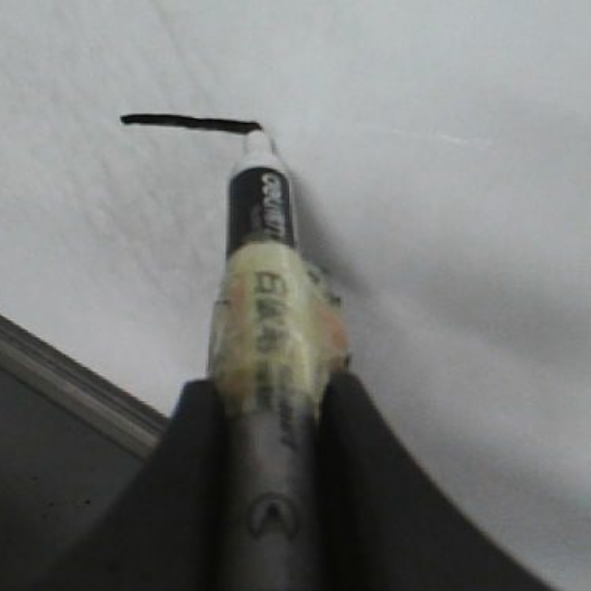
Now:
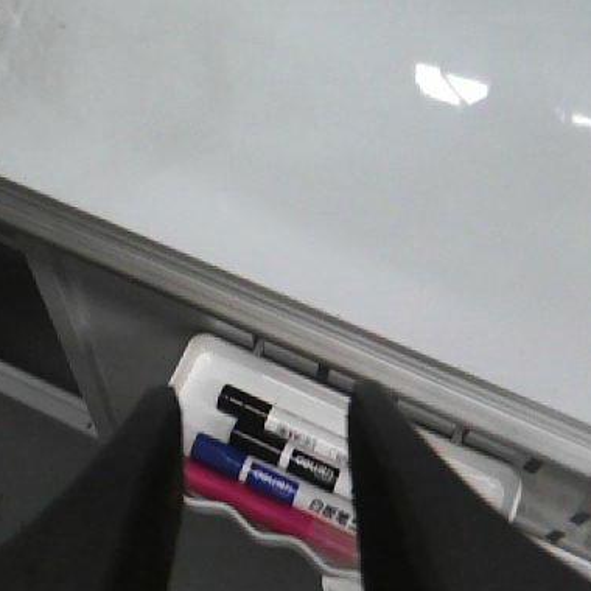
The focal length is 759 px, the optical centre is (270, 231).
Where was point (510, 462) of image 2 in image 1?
out of view
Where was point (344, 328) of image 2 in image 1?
out of view
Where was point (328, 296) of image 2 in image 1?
out of view
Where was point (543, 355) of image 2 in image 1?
out of view
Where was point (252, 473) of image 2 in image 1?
out of view
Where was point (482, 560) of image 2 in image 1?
on the gripper
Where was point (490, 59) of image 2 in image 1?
out of view
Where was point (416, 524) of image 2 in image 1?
on the gripper
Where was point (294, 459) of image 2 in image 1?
out of view
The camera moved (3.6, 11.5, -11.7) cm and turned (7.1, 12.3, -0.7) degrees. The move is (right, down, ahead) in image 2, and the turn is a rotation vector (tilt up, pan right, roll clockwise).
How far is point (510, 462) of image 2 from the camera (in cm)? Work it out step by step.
Same point in image 1: out of view, so can't triangulate
Depth by eye ≈ 41.4 cm
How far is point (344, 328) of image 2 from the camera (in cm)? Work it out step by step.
Same point in image 1: out of view, so can't triangulate
Depth by eye ≈ 29.6 cm
